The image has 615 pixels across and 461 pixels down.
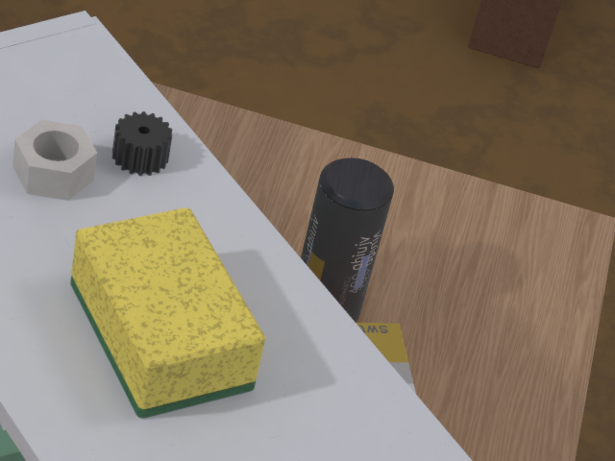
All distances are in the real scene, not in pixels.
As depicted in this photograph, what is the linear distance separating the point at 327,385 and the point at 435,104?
2.12 meters

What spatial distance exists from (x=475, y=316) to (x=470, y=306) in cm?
1.0

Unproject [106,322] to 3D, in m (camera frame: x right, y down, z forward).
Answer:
(-0.098, 0.045, 0.870)

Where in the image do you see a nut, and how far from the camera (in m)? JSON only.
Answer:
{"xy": [52, 172], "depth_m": 0.943}

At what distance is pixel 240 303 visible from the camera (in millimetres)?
868

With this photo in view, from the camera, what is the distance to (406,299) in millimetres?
1363

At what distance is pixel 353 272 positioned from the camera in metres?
1.28

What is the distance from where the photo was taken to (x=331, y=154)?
1470mm

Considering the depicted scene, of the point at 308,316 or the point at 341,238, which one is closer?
the point at 308,316

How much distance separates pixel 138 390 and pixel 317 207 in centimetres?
42.8

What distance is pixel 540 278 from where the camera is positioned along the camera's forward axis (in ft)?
4.61

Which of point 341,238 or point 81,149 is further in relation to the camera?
point 341,238

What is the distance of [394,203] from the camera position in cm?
144.0

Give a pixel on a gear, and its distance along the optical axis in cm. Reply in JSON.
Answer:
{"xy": [141, 143], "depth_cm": 96.9}

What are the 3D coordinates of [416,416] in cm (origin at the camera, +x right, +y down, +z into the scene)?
(5.4, 9.2, 88.8)

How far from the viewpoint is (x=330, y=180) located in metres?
1.24

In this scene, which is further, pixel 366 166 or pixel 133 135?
pixel 366 166

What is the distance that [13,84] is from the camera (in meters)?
1.02

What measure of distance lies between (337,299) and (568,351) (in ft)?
0.62
